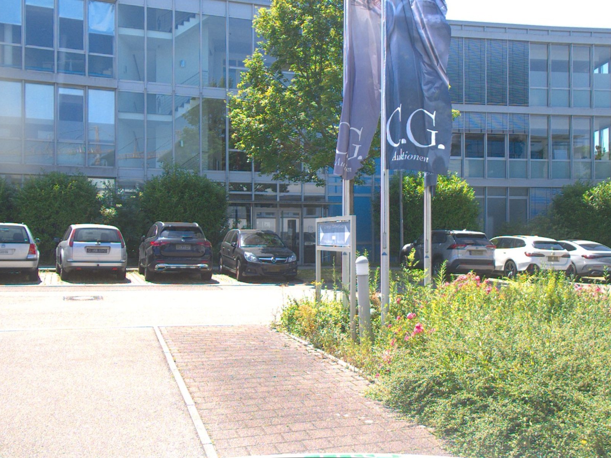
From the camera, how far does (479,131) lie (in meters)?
31.3

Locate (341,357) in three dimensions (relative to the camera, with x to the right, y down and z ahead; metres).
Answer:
(0.45, 1.53, 7.71)

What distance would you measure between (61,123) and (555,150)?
23946mm

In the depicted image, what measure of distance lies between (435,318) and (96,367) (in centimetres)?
369

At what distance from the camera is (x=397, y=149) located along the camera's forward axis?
8.22 m

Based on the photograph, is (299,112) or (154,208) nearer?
(299,112)

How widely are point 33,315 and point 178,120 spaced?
722 inches

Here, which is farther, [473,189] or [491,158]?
[491,158]

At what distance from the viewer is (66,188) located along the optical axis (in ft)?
72.7

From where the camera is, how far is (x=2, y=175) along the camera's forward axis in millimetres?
24897

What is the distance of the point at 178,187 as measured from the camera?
2344cm

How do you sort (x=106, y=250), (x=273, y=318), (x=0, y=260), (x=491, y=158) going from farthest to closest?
(x=491, y=158)
(x=106, y=250)
(x=0, y=260)
(x=273, y=318)

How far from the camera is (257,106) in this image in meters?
22.2

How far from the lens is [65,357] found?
724 cm

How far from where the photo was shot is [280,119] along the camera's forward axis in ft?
65.0

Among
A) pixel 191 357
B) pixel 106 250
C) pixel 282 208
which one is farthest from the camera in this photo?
pixel 282 208

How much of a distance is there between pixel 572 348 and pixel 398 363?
5.86 ft

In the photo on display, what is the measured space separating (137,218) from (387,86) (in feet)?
53.2

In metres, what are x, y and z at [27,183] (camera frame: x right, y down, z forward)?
(-11.33, -1.77, 25.41)

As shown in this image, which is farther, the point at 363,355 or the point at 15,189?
the point at 15,189

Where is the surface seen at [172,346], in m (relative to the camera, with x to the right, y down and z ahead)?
(-1.74, 1.47, 8.15)

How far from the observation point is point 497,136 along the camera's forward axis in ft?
119

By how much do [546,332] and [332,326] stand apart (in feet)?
11.5
